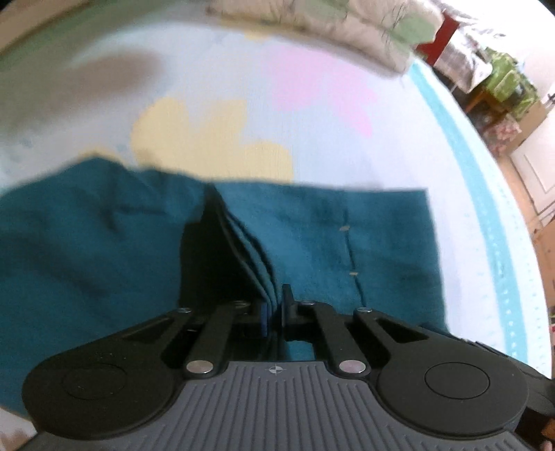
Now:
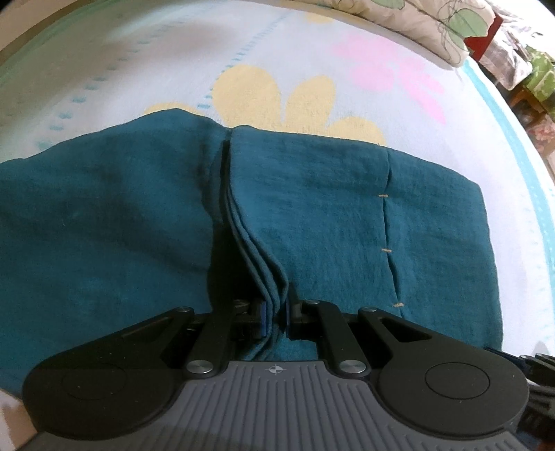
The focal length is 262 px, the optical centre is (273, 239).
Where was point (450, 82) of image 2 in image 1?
[389, 92]
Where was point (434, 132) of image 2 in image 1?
[354, 146]
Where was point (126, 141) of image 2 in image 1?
[51, 185]
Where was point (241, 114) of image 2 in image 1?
[151, 150]
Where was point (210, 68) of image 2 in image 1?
[133, 103]
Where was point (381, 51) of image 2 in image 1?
[314, 67]
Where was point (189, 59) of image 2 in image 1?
[118, 95]
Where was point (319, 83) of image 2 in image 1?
[234, 109]
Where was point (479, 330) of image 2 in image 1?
hidden
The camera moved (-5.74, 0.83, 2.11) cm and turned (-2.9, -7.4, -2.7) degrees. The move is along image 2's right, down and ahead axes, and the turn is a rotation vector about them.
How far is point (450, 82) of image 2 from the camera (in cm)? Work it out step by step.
Same point in image 1: (389, 92)
Lens distortion: too large to triangulate
Depth ≈ 39.7 cm
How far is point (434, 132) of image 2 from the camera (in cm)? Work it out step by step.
Same point in image 1: (354, 146)
Lens distortion: too large to triangulate
Depth ≈ 27.2 cm
